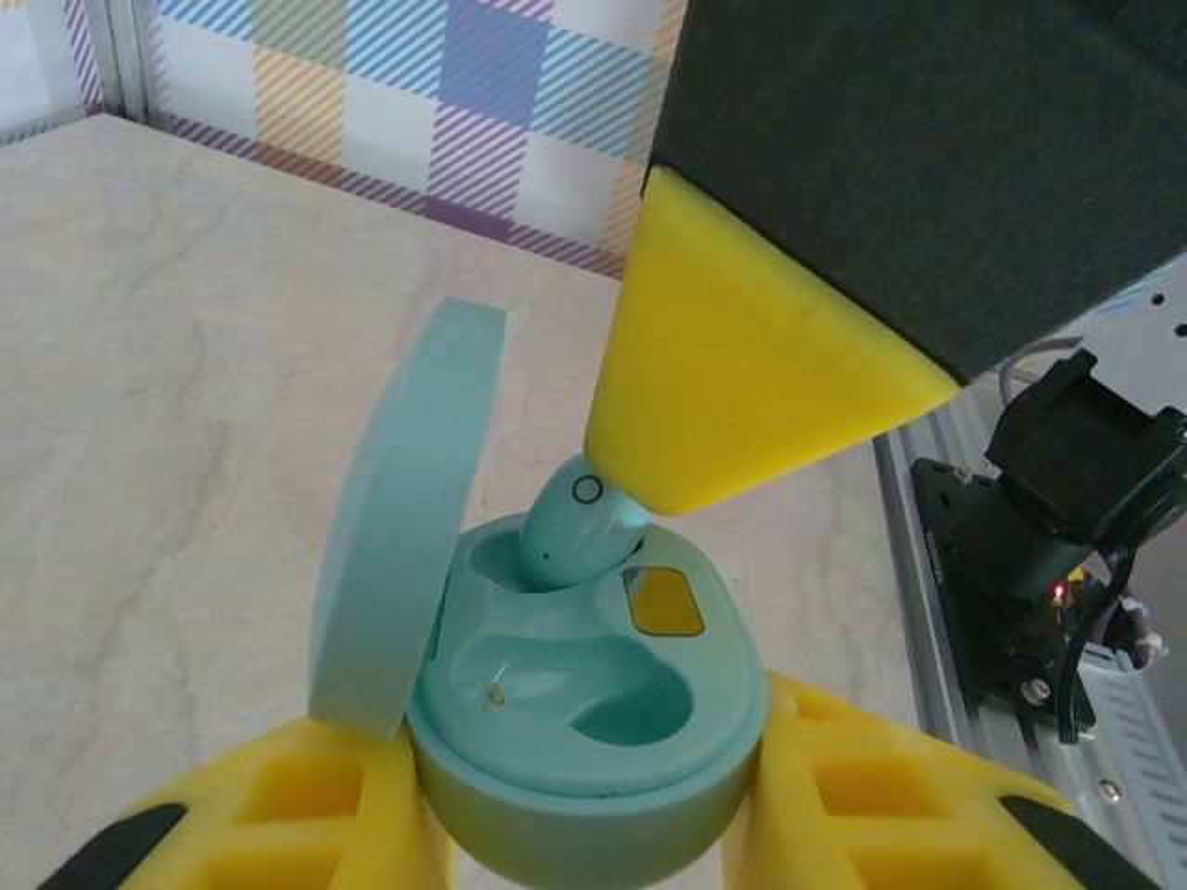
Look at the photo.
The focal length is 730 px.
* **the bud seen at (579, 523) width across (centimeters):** 1.6
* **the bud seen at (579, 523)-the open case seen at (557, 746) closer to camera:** open case
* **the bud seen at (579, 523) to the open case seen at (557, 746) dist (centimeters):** 3.3
